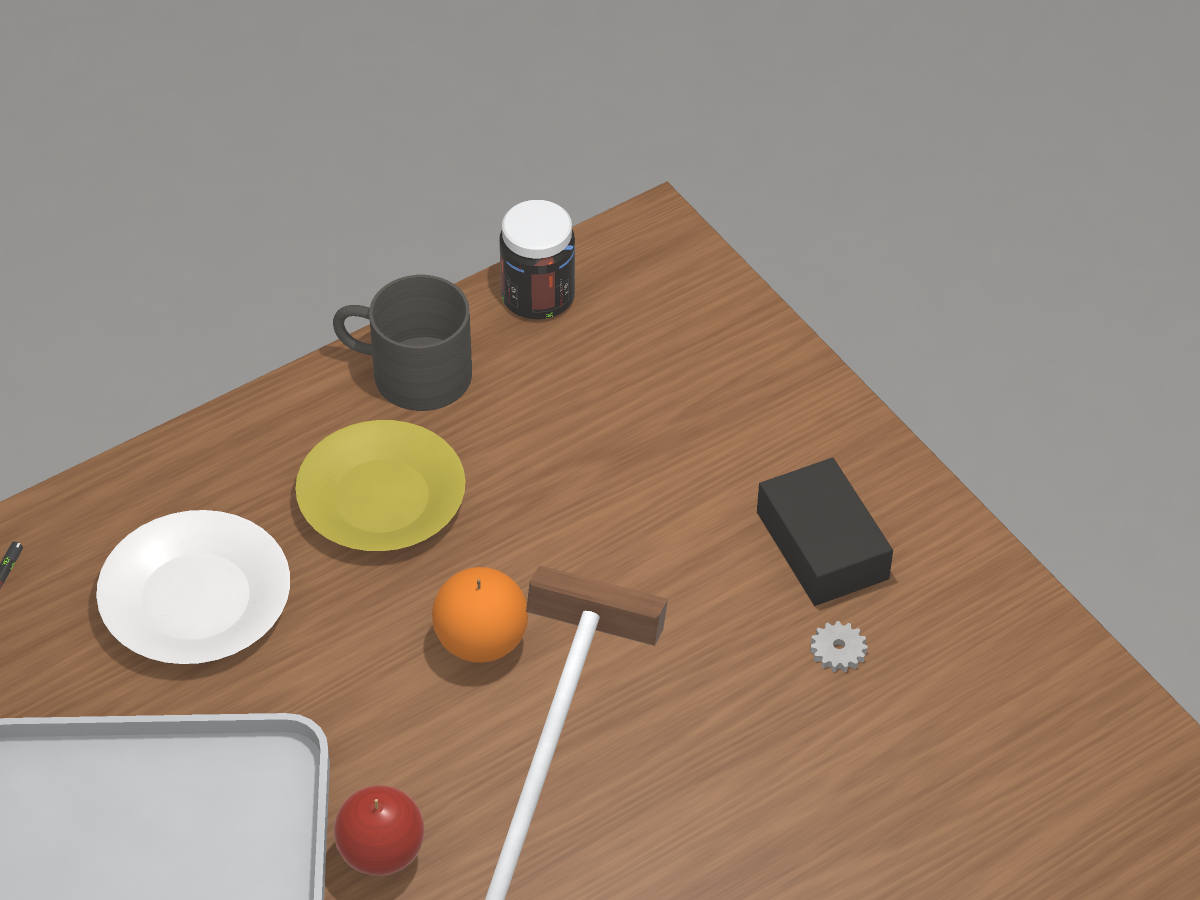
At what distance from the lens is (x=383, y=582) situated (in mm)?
2362

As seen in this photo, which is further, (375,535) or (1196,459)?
(1196,459)

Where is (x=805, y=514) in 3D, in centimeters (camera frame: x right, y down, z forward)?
(17.1, 5.4, 235.9)

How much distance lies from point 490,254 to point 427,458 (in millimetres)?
1494

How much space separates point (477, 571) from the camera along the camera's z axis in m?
2.286

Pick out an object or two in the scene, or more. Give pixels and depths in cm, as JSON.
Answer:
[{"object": "box", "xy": [824, 531], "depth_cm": 234.7}, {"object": "gear", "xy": [836, 655], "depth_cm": 230.8}]

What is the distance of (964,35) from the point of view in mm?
4196

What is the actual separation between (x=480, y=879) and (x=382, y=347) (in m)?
0.501

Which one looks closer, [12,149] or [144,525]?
[144,525]

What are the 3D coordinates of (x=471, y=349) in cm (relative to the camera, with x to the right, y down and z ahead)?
(-11.4, -8.9, 253.0)

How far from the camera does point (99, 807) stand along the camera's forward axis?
221.6cm

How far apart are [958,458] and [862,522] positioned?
1344mm

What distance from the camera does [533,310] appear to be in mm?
2537

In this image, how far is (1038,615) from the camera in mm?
2345

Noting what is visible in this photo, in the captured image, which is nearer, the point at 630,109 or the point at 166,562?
the point at 166,562

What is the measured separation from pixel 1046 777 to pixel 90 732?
0.757 m

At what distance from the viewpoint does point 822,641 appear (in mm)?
2317

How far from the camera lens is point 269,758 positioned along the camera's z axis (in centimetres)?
224.6
